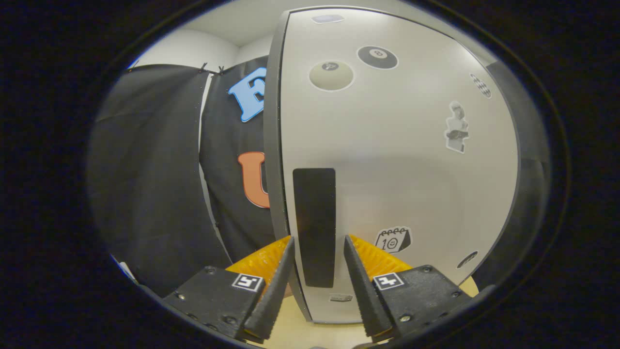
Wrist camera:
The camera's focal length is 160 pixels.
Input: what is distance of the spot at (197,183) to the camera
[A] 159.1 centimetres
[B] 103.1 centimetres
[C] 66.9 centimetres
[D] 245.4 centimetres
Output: [C]
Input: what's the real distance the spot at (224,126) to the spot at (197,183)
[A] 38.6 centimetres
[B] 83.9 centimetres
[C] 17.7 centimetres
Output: [A]
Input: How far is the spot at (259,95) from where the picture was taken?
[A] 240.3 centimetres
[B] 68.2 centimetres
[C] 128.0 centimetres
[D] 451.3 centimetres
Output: [B]
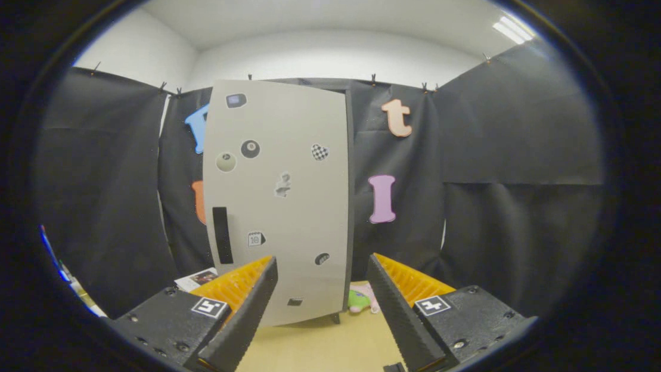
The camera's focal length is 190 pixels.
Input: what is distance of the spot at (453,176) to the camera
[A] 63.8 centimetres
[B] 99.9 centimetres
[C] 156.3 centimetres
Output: [B]
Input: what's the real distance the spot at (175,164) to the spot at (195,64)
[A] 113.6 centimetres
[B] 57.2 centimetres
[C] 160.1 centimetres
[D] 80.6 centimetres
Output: [A]
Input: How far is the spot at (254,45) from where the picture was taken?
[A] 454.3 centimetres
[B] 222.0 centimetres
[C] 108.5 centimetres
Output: [C]
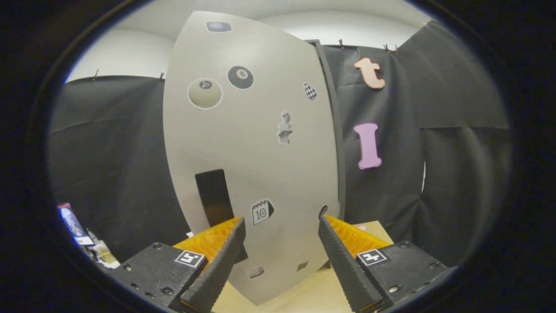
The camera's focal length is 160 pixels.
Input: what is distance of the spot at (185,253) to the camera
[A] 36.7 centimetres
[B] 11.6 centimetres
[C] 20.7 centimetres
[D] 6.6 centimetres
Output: [D]
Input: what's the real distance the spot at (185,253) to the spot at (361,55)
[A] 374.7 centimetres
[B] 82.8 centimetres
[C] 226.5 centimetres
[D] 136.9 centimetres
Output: [D]
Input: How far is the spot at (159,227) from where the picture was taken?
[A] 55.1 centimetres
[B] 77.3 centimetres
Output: [B]
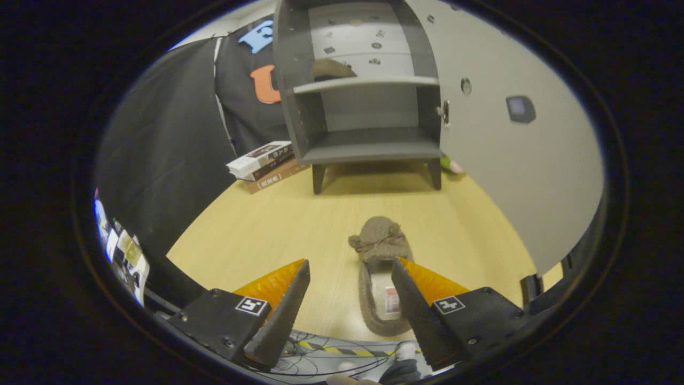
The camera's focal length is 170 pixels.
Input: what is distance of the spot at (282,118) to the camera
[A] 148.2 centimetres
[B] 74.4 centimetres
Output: [B]
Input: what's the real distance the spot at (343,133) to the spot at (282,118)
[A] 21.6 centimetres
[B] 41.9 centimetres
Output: [B]
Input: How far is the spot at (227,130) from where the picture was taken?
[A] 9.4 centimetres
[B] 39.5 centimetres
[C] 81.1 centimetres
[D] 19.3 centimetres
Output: [C]
